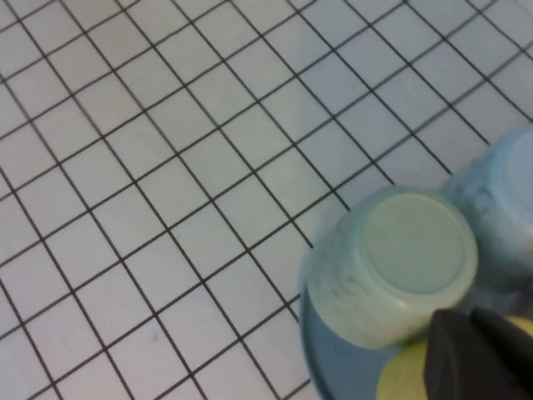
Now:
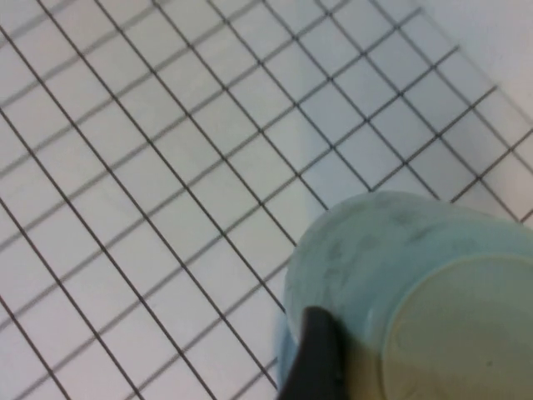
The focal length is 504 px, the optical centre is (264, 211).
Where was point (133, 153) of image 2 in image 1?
[168, 92]
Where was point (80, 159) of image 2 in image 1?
[116, 96]
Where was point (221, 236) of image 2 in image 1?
[251, 174]
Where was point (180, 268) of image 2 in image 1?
[208, 202]
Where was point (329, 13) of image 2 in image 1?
out of view
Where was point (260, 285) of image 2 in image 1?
[289, 224]
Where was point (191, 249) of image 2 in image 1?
[221, 186]
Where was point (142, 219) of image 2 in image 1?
[174, 156]
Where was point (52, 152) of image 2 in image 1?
[90, 90]
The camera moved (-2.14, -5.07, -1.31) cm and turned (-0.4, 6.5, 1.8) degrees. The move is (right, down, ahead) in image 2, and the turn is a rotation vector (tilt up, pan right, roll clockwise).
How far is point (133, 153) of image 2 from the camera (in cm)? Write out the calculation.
In image 1: (168, 92)
Lens distortion: small
Corrected for the turn = (168, 92) rotated by (0.4, -6.5, -1.8) degrees = (103, 89)
Parallax in y = 89 − 153 = -64 px
Pixels from centre = 89 − 211 = -122 px
Depth = (focal length × move down − pixels from centre × move ahead) / parallax = (504 × (-5.07) − (-122) × (-1.31)) / (-64) = (-2555.28 − 159.82) / (-64) = -2715.1 / (-64) = 42.4 cm
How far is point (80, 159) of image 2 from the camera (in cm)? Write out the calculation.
In image 1: (116, 96)
Lens distortion: small
Corrected for the turn = (116, 96) rotated by (0.4, -6.5, -1.8) degrees = (47, 93)
Parallax in y = 93 − 159 = -66 px
Pixels from centre = 93 − 211 = -118 px
Depth = (focal length × move down − pixels from centre × move ahead) / parallax = (504 × (-5.07) − (-118) × (-1.31)) / (-66) = (-2555.28 − 154.58) / (-66) = -2709.86 / (-66) = 41.1 cm
